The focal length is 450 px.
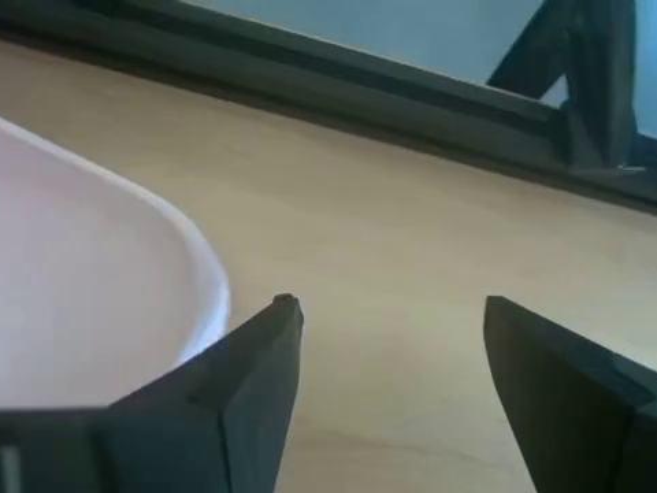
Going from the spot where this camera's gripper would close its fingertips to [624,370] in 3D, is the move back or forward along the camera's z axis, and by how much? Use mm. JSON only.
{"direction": "back", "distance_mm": 44}

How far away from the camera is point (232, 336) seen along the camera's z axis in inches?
3.22

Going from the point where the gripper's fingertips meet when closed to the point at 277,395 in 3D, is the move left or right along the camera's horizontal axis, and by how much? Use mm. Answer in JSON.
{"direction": "left", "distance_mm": 27}

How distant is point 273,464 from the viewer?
8.1cm

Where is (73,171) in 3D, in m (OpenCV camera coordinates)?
(-0.079, -0.023, 0.141)

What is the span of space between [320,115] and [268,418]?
0.113 metres

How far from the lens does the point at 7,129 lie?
14.1 centimetres

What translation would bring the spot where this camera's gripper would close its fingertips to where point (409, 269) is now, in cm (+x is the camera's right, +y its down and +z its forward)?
(1.1, -1.1, 4.4)

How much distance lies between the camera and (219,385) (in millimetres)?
64

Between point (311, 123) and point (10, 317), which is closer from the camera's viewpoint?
point (10, 317)

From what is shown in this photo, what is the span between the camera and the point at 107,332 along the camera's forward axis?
0.431ft

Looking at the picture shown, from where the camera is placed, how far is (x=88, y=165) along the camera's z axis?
14.3 cm

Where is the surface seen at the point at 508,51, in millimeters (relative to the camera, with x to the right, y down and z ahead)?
(76, -83, 182)

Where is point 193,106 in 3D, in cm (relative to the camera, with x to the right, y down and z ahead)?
(-4.7, -5.0, 16.0)

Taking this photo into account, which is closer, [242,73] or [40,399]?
[40,399]

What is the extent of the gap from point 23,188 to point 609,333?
20.1 centimetres

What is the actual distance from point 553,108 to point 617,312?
0.257ft

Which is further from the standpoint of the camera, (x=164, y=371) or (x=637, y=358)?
(x=637, y=358)

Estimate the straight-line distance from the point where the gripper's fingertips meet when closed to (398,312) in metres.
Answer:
0.041

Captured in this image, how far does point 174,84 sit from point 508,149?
12.1 centimetres

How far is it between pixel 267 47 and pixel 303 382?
11.1cm

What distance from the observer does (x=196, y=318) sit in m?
0.134

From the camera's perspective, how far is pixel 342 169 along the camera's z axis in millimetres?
160

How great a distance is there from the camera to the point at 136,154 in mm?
153

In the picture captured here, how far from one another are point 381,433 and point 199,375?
88 millimetres
